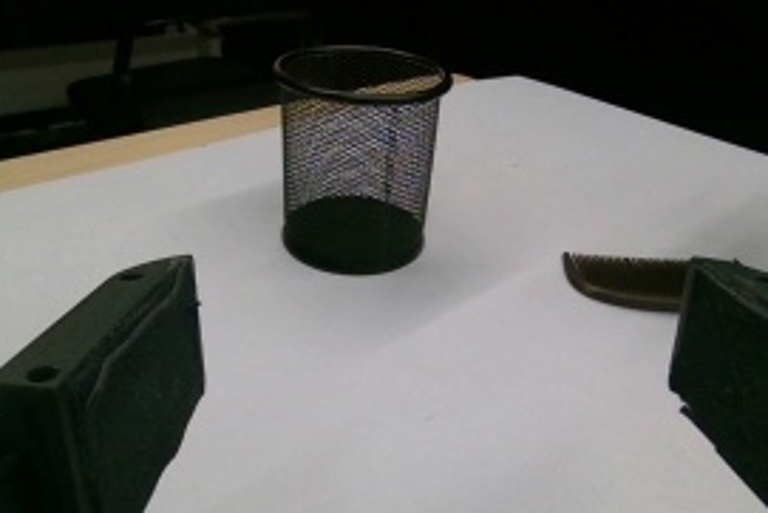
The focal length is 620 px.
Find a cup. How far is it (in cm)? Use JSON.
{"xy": [335, 137], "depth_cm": 29.1}
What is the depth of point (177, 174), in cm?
41.7
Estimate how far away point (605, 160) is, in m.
0.505
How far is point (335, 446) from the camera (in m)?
0.237
